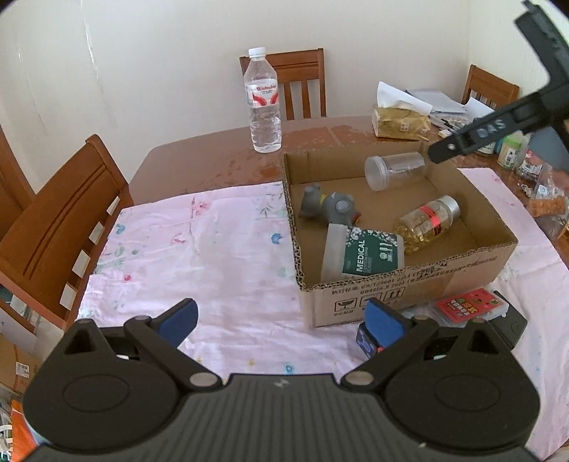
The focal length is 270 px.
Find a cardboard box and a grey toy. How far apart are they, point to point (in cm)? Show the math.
Cardboard box: pixel (469, 255), depth ≈ 19.9 cm
Grey toy: pixel (336, 207), depth ≈ 30.3 cm
Difference across the image ≈ 12.0 cm
Depth difference = 30.3 − 19.9 = 10.4 cm
Straight-line distance = √(difference across the image² + depth difference²) = √(12.0² + 10.4²) = 15.9 cm
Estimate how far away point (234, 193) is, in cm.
42.5
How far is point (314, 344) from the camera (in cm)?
24.5
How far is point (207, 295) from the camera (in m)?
0.294
